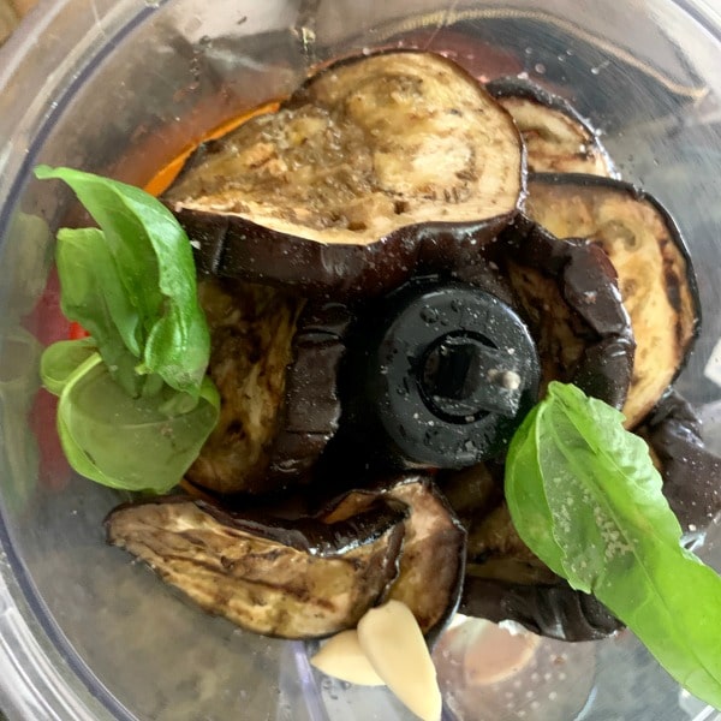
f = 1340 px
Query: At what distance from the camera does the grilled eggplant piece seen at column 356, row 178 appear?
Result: 32 cm
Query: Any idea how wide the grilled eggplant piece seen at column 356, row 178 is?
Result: 5 cm
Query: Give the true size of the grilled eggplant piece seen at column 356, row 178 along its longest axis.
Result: 8 cm
